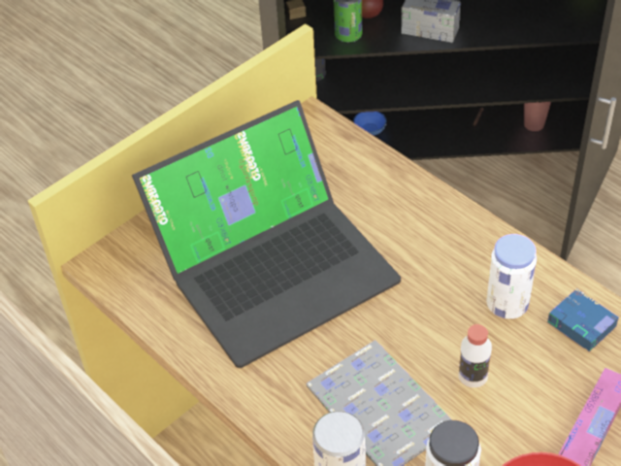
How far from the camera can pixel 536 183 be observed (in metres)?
2.934

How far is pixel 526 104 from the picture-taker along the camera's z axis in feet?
9.837

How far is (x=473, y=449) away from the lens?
1500 mm

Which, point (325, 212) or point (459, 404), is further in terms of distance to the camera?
point (325, 212)

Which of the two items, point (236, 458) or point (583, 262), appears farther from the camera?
point (583, 262)

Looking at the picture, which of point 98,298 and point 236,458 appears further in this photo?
point 236,458

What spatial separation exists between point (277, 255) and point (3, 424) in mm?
563

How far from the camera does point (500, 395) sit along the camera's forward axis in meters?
1.729

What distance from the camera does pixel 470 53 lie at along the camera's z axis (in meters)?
3.002

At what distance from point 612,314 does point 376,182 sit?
0.496m

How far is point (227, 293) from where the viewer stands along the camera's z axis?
6.140 ft

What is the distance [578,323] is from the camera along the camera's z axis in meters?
1.781

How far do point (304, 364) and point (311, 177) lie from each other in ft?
1.184

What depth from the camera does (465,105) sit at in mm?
2872

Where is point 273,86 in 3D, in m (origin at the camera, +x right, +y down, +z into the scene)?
(-0.070, -0.275, 2.108)

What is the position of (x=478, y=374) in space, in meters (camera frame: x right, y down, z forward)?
(0.258, 0.216, 1.715)

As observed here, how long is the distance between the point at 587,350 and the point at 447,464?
400 millimetres
